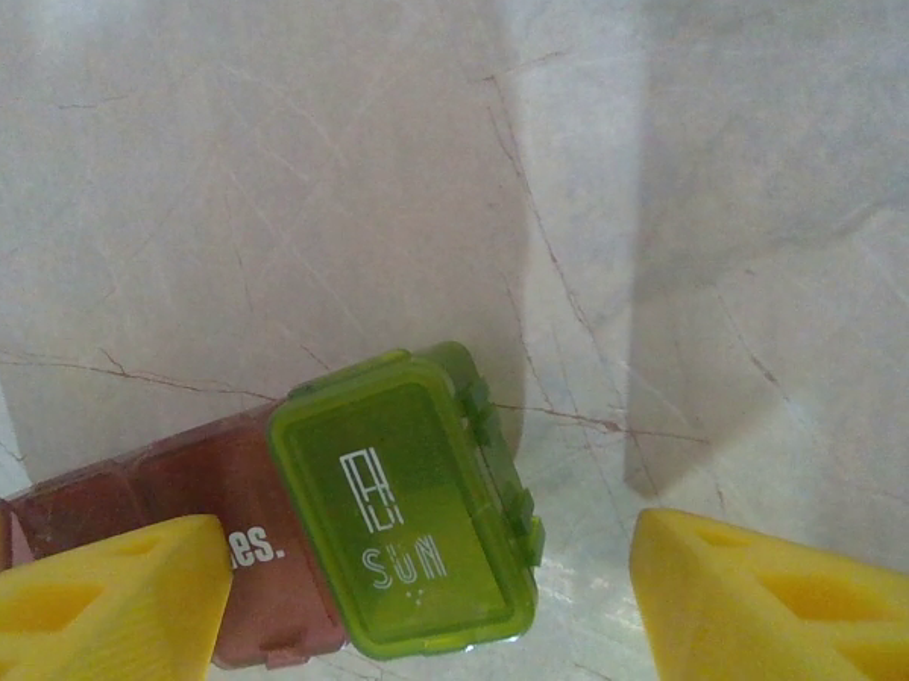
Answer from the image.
The separation between the fingertips and the lid located at (412, 499) measures 0.016 meters.
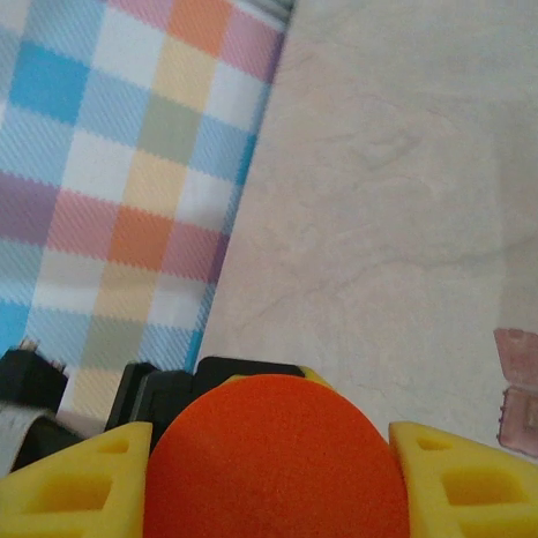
The separation between the fingertips and the lid located at (518, 346) measures 0.240 meters.
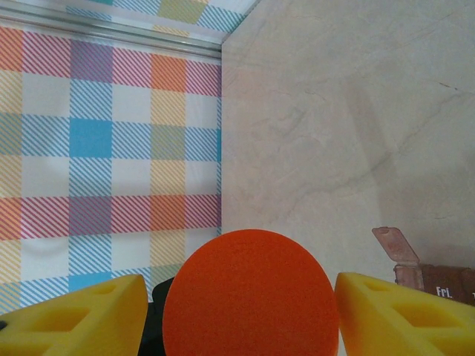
The separation between the fingertips and the lid located at (391, 239) measures 0.211 meters.
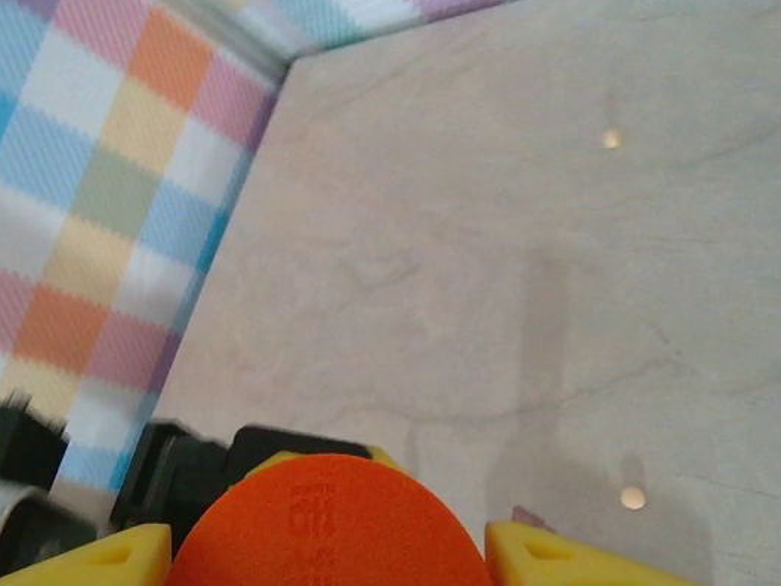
The separation between the fingertips and the orange cap measures 0.016 meters.
